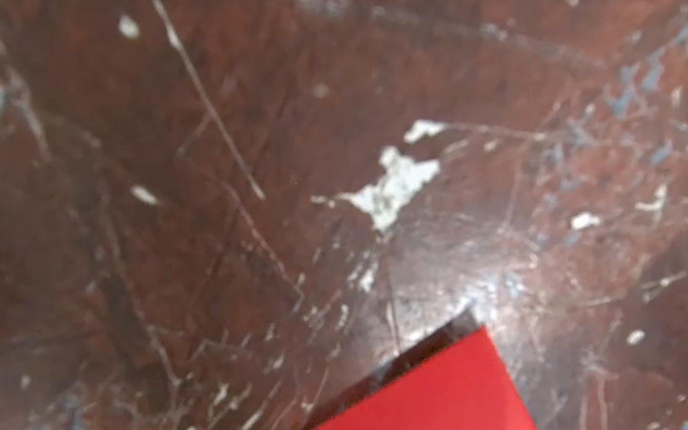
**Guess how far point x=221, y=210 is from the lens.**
0.075 metres

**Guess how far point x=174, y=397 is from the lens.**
0.079 metres

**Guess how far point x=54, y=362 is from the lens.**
0.075 metres

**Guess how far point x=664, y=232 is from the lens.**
0.088 metres

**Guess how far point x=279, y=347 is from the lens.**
0.081 metres

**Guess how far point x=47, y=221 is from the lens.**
0.071 metres

